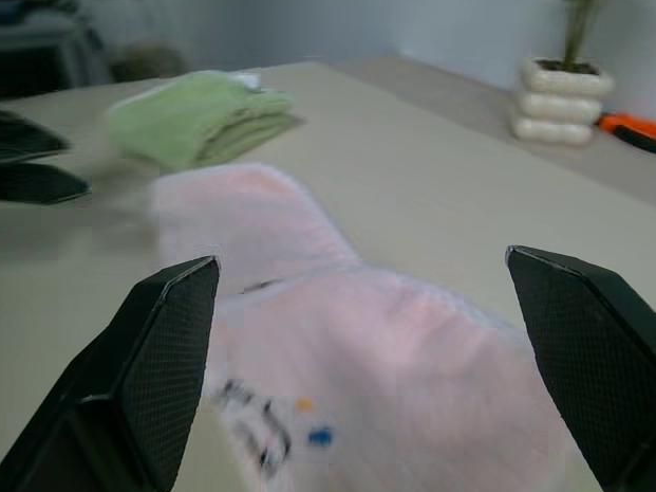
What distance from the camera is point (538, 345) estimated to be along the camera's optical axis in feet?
0.292

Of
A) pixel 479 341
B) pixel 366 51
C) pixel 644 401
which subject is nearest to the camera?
pixel 644 401

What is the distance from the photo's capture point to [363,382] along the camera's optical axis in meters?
0.192

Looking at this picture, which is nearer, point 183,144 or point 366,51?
point 183,144

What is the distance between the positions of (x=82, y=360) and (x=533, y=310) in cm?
8.6

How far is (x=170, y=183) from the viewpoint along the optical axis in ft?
1.200

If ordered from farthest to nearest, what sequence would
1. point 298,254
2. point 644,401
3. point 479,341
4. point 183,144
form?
1. point 183,144
2. point 298,254
3. point 479,341
4. point 644,401

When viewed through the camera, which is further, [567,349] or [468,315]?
[468,315]

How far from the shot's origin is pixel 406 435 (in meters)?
0.174

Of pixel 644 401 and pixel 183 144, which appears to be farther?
pixel 183 144

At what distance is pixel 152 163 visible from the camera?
0.400 meters

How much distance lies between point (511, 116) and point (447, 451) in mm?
454

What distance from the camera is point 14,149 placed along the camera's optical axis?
23.8 centimetres

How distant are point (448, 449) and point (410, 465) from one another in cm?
1.6

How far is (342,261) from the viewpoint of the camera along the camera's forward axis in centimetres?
28.3

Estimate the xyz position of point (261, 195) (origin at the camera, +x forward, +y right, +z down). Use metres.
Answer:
(0.357, -0.056, -0.043)

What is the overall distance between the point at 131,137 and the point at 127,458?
378mm

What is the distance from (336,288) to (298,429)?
2.90 inches

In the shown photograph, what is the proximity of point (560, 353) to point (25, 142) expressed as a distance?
289mm

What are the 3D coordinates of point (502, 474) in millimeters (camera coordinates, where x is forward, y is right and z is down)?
(158, 66, 86)

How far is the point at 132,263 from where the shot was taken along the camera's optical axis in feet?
0.911

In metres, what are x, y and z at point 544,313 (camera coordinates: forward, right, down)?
(0.086, 0.045, 0.014)

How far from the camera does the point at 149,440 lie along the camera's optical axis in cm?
6.3
